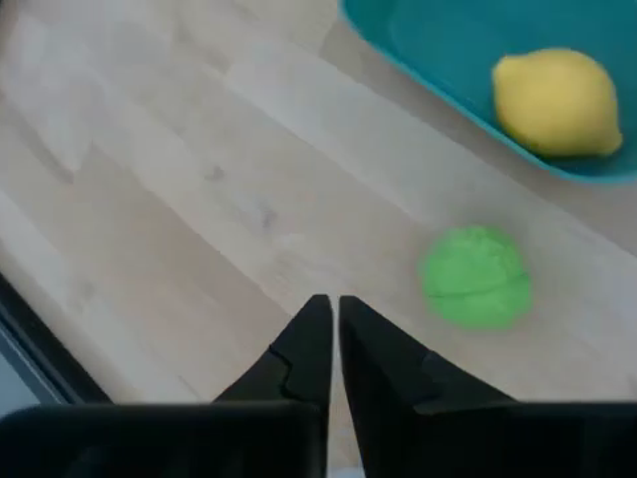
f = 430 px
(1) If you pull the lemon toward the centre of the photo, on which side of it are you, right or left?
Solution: left
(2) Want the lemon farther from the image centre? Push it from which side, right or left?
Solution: left
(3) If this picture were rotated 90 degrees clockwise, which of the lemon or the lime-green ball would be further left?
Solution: the lime-green ball
